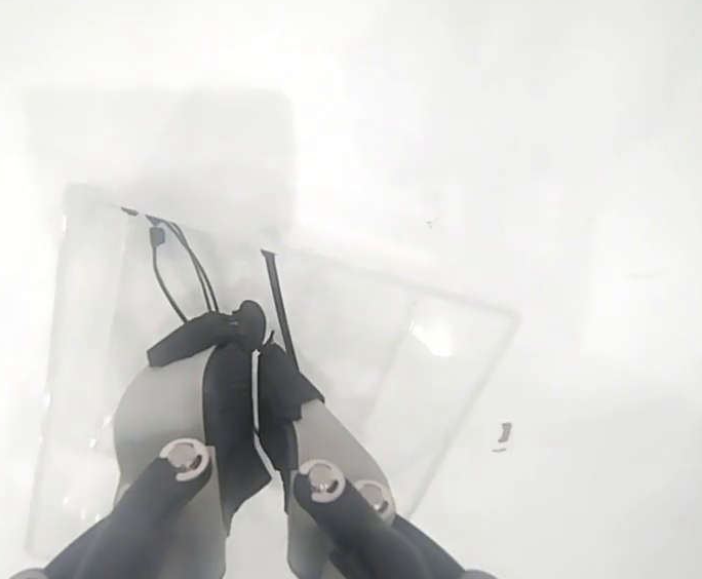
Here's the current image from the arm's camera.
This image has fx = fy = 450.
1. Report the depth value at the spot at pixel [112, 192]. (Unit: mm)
120 mm
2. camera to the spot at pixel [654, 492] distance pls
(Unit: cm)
18.4 cm
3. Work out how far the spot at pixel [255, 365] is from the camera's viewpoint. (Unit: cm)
12.2 cm
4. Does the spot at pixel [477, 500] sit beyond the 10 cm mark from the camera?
Yes
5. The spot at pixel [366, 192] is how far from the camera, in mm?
136 mm
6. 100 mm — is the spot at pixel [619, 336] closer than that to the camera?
No
